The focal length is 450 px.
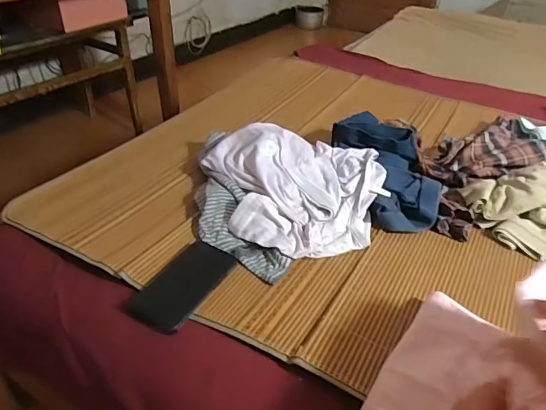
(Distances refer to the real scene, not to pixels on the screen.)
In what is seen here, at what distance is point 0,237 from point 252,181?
0.407 m

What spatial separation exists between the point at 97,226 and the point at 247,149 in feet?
0.961

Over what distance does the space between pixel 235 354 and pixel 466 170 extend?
0.589 m

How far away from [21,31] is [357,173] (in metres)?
1.014

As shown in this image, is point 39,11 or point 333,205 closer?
point 333,205

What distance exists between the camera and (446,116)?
1.144 m

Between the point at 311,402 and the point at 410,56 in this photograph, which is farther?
the point at 410,56

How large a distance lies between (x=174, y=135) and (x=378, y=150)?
0.484 metres

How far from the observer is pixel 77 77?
1485 mm

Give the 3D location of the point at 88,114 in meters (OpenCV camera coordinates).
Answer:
(-0.757, -0.368, 1.824)

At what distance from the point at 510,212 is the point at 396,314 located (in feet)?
1.034

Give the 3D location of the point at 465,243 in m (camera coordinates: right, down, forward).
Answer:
(0.323, 0.065, 0.748)

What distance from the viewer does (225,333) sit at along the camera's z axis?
0.564m

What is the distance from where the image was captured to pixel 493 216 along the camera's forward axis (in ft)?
2.540

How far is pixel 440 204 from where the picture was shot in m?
0.784

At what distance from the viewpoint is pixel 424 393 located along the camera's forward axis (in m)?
0.481

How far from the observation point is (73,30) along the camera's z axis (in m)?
1.376

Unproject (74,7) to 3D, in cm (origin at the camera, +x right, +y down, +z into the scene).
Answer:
(-59.2, -58.8, 133.2)

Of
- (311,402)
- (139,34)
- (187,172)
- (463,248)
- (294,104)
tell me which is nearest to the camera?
(311,402)

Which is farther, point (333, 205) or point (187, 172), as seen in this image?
point (187, 172)

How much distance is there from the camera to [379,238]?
737 millimetres

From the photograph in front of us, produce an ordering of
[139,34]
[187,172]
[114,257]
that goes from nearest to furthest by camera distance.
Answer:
[114,257], [187,172], [139,34]

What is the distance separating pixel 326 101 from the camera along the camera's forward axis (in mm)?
1183
